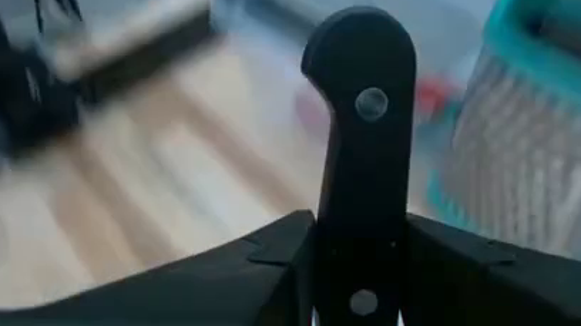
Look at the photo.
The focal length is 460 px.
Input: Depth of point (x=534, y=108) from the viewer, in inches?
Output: roughly 11.5 inches
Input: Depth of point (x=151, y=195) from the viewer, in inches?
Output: roughly 20.2 inches
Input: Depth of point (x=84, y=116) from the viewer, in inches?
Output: roughly 23.8 inches
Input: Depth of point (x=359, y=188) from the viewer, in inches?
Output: roughly 3.7 inches
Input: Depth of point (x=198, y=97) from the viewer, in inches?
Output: roughly 23.9 inches
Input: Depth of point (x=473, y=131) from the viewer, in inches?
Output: roughly 13.7 inches
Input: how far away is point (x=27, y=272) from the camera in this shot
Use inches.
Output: roughly 18.5 inches
